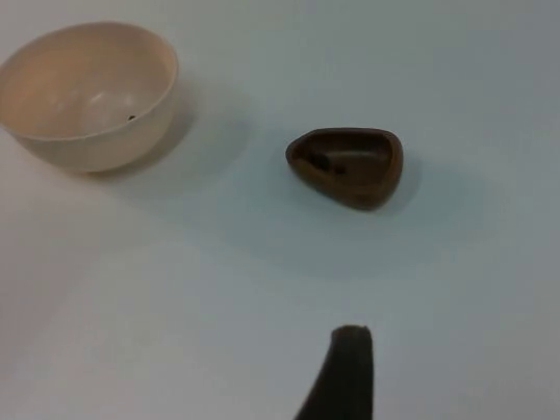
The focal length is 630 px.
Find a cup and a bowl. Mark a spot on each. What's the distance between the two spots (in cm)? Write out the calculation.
Cup: at (346, 164), depth ~ 51.8 cm
Bowl: at (91, 94), depth ~ 56.8 cm
Offset across the image ~ 23.5 cm
Depth offset = 56.8 - 51.8 = 5.0 cm
Total distance = sqrt(offset across the image**2 + depth offset**2) = sqrt(23.5**2 + 5.0**2) = 24.0 cm
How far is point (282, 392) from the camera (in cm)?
40.0
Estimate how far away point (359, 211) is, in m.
0.495
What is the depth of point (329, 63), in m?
0.618
